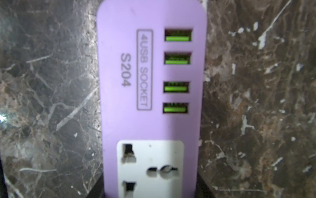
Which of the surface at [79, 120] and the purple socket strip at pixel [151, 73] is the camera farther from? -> The surface at [79, 120]
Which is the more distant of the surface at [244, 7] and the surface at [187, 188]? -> The surface at [244, 7]
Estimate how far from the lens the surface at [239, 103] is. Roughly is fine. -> 10cm
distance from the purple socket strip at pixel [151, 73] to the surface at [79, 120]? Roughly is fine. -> 7cm
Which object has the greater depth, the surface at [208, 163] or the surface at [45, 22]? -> The surface at [208, 163]
